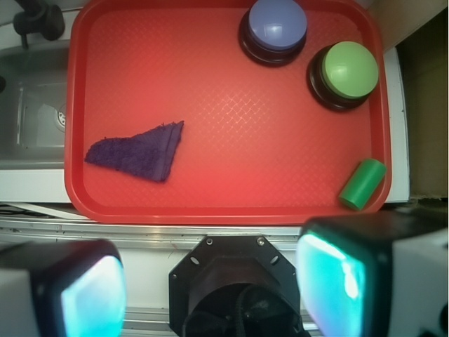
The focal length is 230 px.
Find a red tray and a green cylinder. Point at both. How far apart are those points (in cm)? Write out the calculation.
Red tray: pixel (225, 210), depth ≈ 28.7 cm
Green cylinder: pixel (363, 183), depth ≈ 27.6 cm
Offset across the image ≈ 17.2 cm
Depth offset = 28.7 - 27.6 = 1.1 cm
Straight-line distance = sqrt(offset across the image^2 + depth offset^2) = sqrt(17.2^2 + 1.1^2) = 17.2 cm
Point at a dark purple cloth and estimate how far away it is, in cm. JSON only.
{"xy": [140, 152], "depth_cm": 28.1}
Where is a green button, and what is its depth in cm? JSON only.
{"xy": [349, 69], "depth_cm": 27.3}
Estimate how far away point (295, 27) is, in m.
0.27
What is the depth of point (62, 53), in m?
0.30
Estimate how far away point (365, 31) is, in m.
0.30
